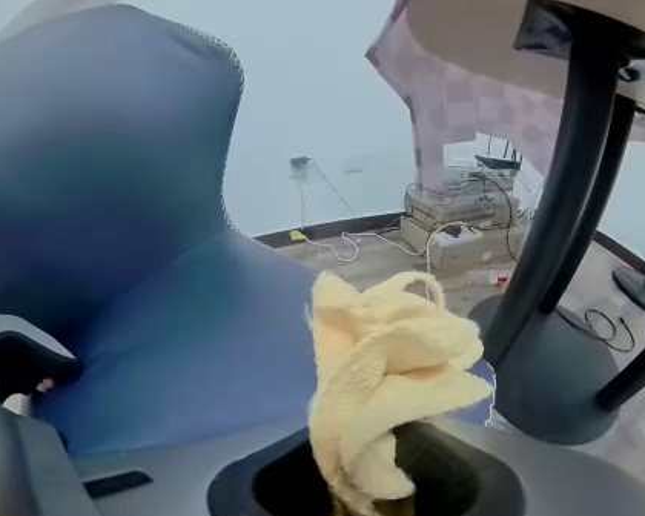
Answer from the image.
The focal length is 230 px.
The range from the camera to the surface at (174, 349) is 17.5cm.
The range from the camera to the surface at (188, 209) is 31.0cm.
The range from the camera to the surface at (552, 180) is 25.6cm.
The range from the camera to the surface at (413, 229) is 106.3cm.
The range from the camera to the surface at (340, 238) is 121.6cm.
